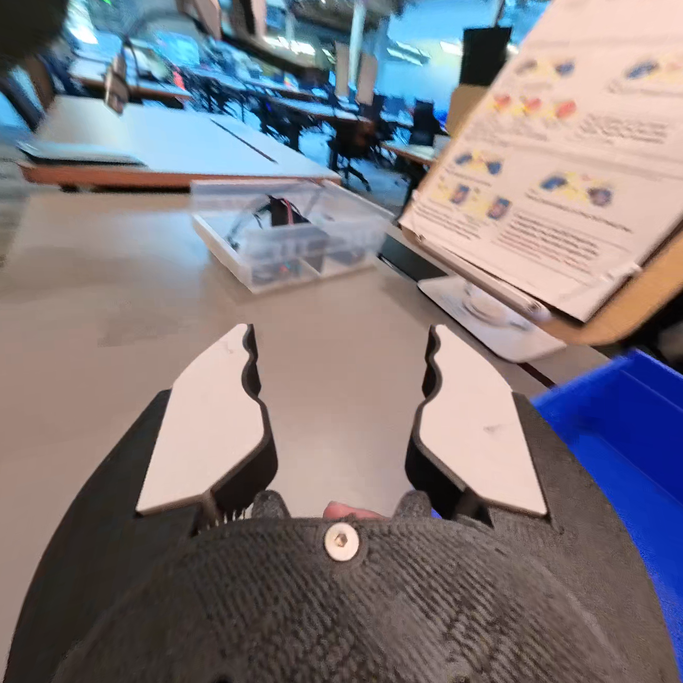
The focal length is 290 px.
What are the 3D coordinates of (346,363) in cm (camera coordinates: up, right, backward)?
(-2.8, 0.6, -36.1)

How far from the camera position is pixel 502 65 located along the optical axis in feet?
4.682

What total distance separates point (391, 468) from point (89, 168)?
32.72 inches

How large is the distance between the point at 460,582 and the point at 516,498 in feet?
0.079

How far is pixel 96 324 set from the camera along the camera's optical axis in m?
0.341

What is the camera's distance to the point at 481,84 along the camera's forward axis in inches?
61.36

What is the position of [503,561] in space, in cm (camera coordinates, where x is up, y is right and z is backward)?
(-3.7, 2.7, -4.8)

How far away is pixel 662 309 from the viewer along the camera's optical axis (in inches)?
57.17

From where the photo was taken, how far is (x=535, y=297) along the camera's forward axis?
33.9 centimetres

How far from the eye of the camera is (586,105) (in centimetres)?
33.4

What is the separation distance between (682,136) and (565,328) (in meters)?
0.206

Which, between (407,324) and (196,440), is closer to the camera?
(196,440)

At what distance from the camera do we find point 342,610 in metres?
0.043

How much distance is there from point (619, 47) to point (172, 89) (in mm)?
3100

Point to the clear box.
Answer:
(292,236)

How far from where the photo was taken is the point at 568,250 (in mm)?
325

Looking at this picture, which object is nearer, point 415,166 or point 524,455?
point 524,455

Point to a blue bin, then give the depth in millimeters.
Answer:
(609, 443), 324 millimeters

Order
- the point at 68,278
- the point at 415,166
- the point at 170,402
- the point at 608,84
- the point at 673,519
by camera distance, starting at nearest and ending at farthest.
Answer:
the point at 170,402
the point at 673,519
the point at 608,84
the point at 68,278
the point at 415,166

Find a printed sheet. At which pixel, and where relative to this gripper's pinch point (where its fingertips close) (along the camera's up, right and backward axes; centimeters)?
[554, 166], offset (20.3, 25.6, -20.0)
